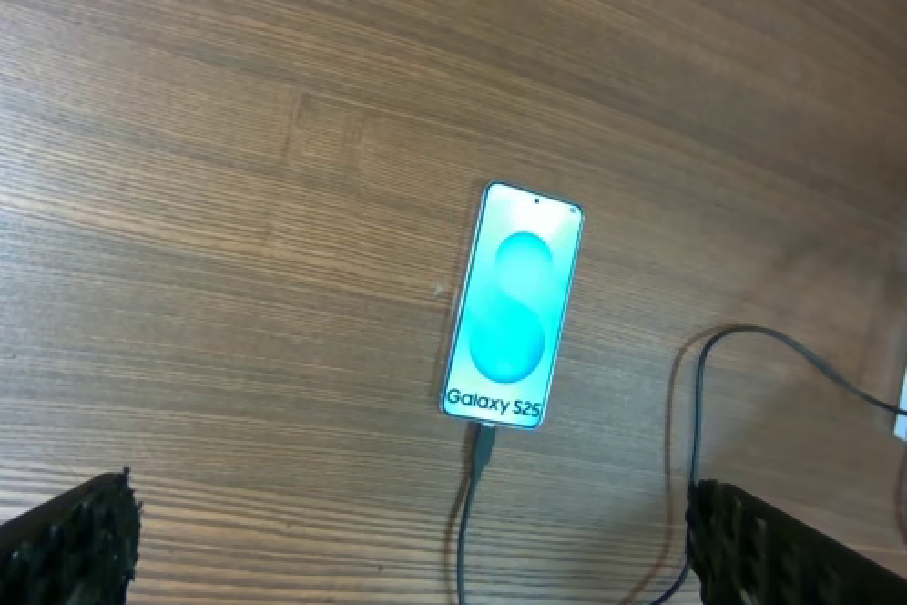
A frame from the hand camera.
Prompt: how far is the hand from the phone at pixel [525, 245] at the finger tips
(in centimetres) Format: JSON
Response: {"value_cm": 28.9}

